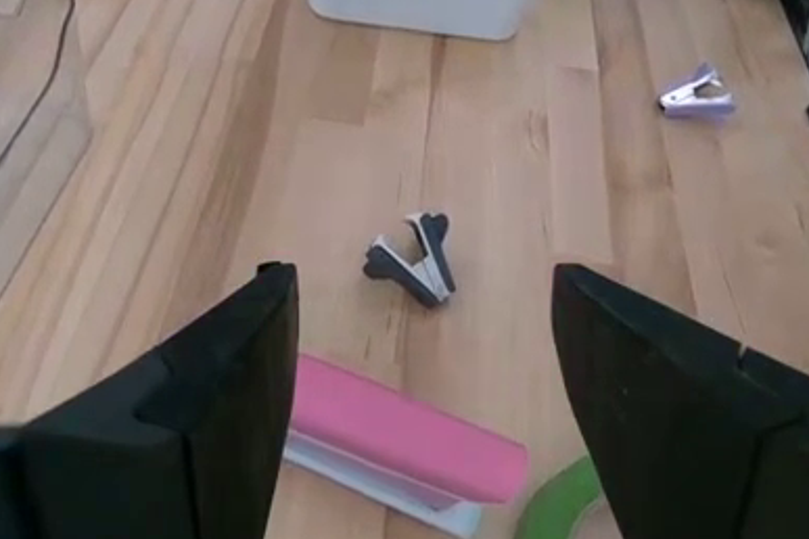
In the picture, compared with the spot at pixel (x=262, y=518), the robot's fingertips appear higher.
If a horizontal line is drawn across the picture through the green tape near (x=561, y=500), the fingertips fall above it.
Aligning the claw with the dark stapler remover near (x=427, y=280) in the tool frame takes 2cm right and 14cm down.
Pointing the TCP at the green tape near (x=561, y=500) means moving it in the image down.
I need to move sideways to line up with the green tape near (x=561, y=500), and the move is 8cm right.
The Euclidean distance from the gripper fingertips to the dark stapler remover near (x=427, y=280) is 30cm.
